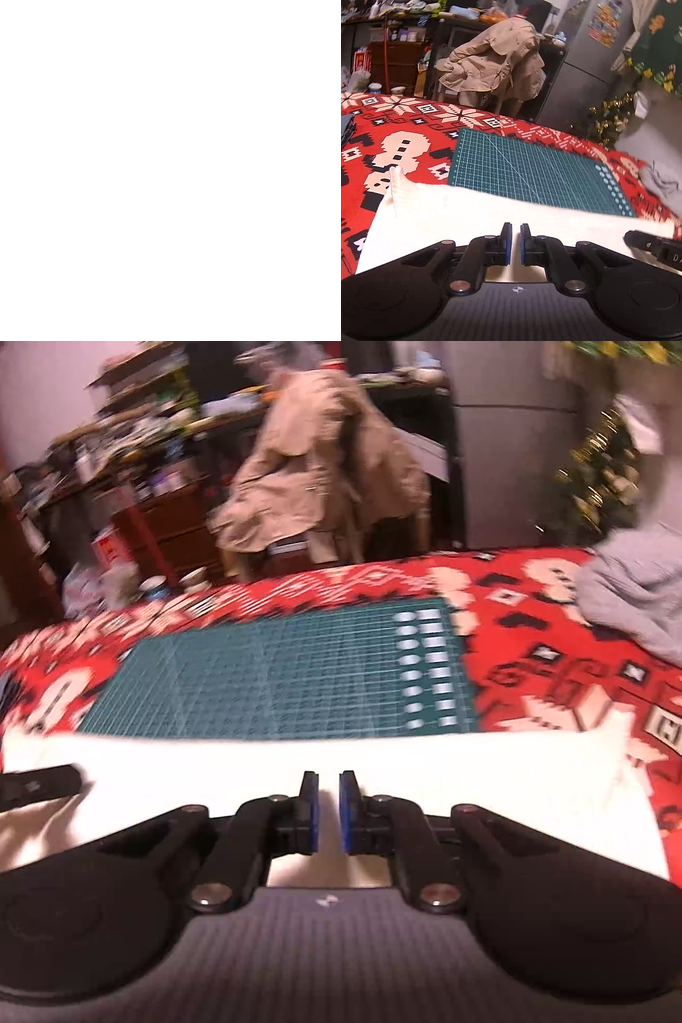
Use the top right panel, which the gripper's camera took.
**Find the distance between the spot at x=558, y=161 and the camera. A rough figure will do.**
33 cm

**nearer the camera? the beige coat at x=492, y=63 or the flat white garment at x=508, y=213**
the flat white garment

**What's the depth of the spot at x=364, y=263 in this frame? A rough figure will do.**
11 cm

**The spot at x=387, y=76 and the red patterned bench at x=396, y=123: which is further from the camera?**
the spot at x=387, y=76

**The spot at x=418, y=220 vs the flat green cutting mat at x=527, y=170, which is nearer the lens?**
the spot at x=418, y=220

